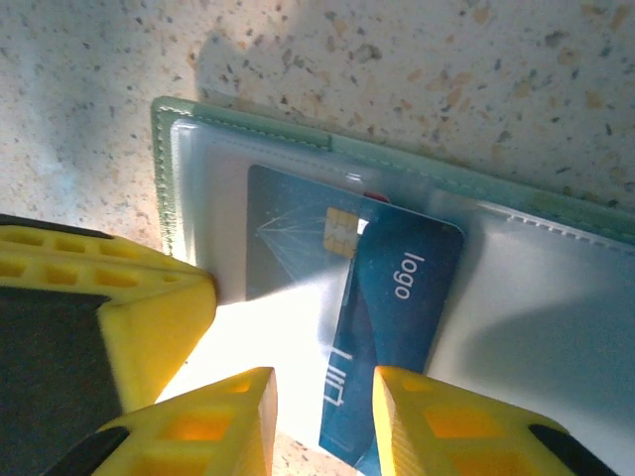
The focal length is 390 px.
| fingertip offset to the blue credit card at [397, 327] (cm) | right: 1.7 / up: 1.4 / forward: 0.5 |
